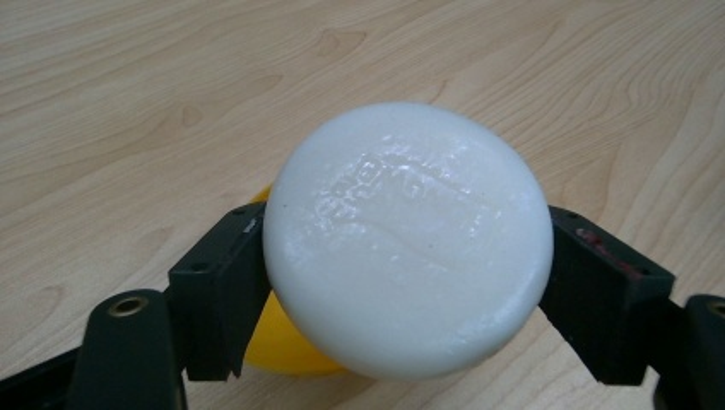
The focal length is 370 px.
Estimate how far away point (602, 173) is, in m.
0.214
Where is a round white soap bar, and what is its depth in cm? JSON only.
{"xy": [409, 241], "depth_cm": 7.4}
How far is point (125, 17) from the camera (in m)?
0.236
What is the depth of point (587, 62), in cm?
25.5
